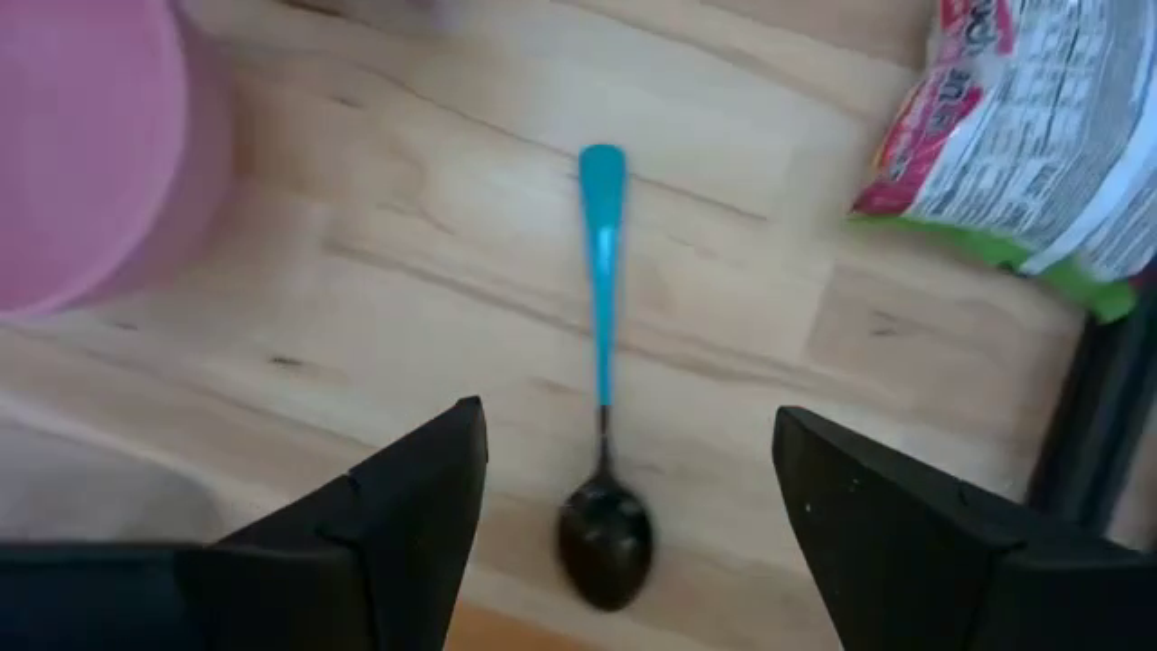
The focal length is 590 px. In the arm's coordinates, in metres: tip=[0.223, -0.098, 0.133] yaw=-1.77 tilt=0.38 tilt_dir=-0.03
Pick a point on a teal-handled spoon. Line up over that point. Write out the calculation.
Teal-handled spoon: pixel (601, 326)
Going straight down, the gripper lands at: (626, 375)
Offset right in the image ≈ -0.010 m
Offset up in the image ≈ 0.021 m
Image right, in the arm's axes = (cos(yaw), sin(yaw)) = (cos(-1.77), sin(-1.77)) = (-0.198, -0.980)
Image up, in the arm's axes = (-sin(yaw), cos(yaw)) = (0.980, -0.198)
Move = offset right × image right + offset up × image up = -0.010 × (-0.198, -0.980) + 0.021 × (0.980, -0.198) = (0.023, 0.006) m
New position = tip + move = (0.223, -0.098) + (0.023, 0.006) = (0.246, -0.092) m
Distance to move = √(0.023² + 0.006²) = 0.024 m
Lined up to begin with (within 0.02 m)? 0.024 ≥ 0.02, so no
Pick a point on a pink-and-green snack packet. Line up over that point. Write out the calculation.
Pink-and-green snack packet: pixel (1031, 145)
Going straight down, the gripper lands at: (626, 375)
Offset right in the image ≈ 0.147 m
Offset up in the image ≈ 0.087 m
Image right, in the arm's axes = (cos(yaw), sin(yaw)) = (cos(-1.77), sin(-1.77)) = (-0.198, -0.980)
Image up, in the arm's axes = (-sin(yaw), cos(yaw)) = (0.980, -0.198)
Move = offset right × image right + offset up × image up = 0.147 × (-0.198, -0.980) + 0.087 × (0.980, -0.198) = (0.056, -0.161) m
New position = tip + move = (0.223, -0.098) + (0.056, -0.161) = (0.279, -0.259) m
Distance to move = √(0.056² + (-0.161)²) = 0.170 m
Lined up to begin with (within 0.02 m)? 0.170 ≥ 0.02, so no
